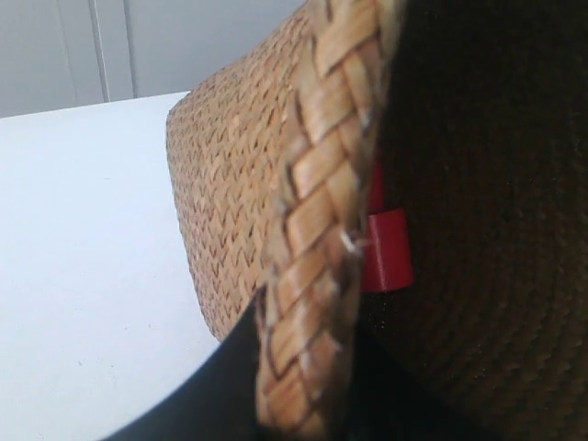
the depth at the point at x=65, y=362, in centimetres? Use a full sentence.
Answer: The point at x=65, y=362 appears at a camera distance of 36 centimetres.
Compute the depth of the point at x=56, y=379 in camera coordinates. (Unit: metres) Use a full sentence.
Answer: The range from the camera to the point at x=56, y=379 is 0.35 metres.
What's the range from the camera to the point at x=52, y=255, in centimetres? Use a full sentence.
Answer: The camera is separated from the point at x=52, y=255 by 43 centimetres.
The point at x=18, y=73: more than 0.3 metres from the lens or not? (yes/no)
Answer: yes
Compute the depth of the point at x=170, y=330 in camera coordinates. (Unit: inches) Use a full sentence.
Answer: From the viewpoint of this photo, the point at x=170, y=330 is 15 inches away.
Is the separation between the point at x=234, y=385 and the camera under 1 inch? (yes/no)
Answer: no
